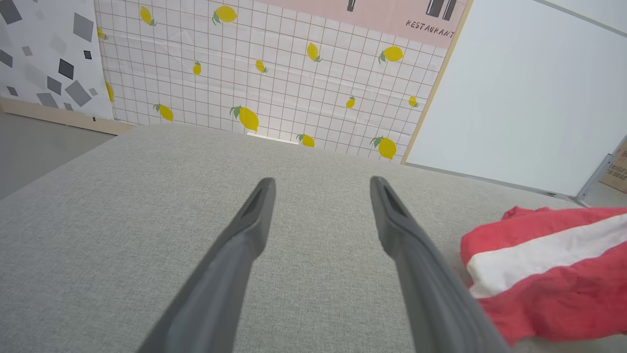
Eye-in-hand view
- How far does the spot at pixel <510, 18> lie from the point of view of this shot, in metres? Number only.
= 0.896
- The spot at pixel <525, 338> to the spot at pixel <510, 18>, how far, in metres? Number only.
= 1.165
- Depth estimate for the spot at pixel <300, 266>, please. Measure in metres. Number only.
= 0.229
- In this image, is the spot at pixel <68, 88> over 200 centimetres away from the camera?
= no
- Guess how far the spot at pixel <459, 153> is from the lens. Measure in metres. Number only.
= 1.179
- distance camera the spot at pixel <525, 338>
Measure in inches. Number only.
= 8.3
